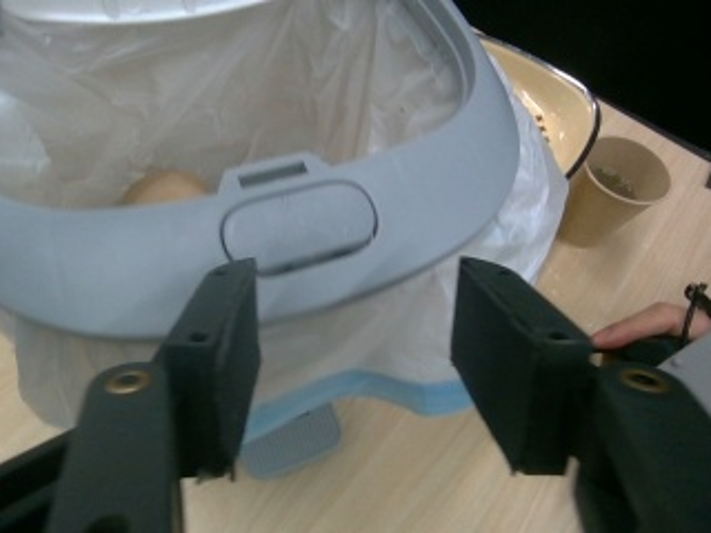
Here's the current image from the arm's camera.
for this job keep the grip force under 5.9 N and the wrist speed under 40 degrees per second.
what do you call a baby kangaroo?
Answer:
a joey
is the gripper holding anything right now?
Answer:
no, its jaws are open with nothing held between them.
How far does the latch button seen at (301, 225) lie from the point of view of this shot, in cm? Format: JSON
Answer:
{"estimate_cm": 12.8}
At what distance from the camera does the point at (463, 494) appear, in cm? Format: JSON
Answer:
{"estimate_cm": 33.8}
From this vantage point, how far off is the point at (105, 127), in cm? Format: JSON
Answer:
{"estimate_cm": 24.0}
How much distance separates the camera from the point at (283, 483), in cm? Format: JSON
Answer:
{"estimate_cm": 32.2}
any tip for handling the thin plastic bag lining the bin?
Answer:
pinch it gently and don't pull hard, since thin plastic can tear.
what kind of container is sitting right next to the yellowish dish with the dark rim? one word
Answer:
cup
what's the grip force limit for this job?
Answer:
5.9 N
